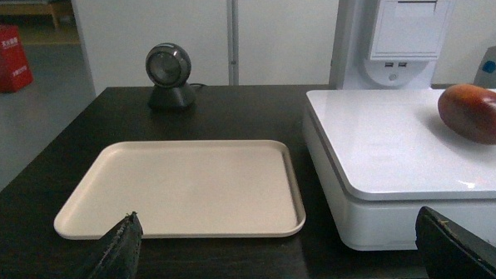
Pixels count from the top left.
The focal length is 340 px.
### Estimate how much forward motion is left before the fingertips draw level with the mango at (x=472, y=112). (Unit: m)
0.274 metres

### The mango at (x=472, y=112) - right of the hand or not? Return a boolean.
true

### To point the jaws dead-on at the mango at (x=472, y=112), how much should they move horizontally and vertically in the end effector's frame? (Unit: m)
0.248 metres to the right and 0.082 metres down

